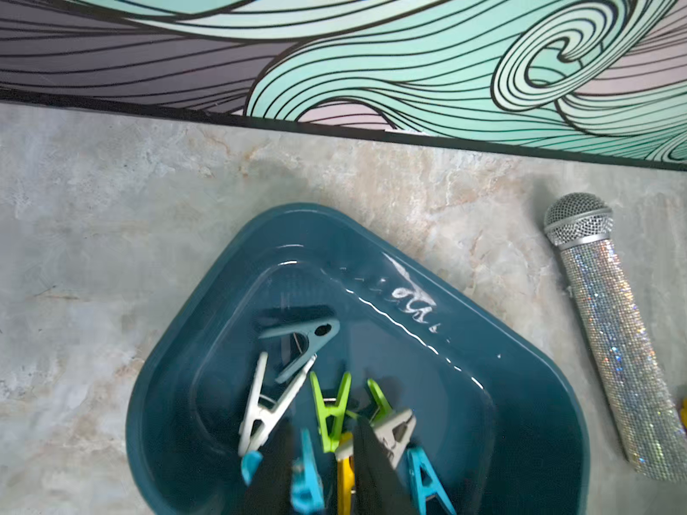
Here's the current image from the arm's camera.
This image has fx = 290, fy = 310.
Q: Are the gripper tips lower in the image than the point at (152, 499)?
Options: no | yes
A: no
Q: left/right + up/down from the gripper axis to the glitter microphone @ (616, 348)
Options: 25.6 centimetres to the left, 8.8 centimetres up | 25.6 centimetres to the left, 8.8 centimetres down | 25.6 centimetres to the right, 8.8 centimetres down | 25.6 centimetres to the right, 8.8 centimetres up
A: 25.6 centimetres to the right, 8.8 centimetres down
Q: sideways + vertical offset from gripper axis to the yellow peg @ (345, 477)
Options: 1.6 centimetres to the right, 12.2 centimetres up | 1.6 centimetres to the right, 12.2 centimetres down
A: 1.6 centimetres to the right, 12.2 centimetres down
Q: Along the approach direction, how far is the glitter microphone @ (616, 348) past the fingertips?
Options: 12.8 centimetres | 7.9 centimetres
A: 12.8 centimetres
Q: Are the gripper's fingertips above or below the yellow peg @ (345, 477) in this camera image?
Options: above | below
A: above
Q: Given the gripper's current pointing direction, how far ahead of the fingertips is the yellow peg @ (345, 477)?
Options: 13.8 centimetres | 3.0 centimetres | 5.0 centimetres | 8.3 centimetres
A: 5.0 centimetres
